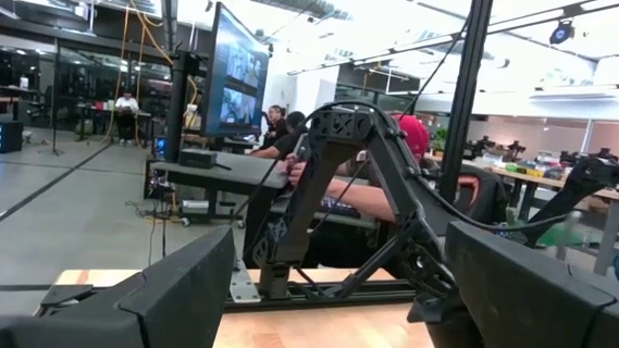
the surface at [358, 293] observed depth: 79 centimeters
closer one (the surface at [106, 214], the surface at [468, 67]): the surface at [468, 67]
viewer distance to the surface at [379, 69]: 567 centimeters
distance camera to the surface at [9, 268]: 231 centimeters
Euclidean distance the surface at [544, 92] to the surface at [358, 293]: 601 centimeters
the surface at [13, 159] depth estimate: 512 centimeters
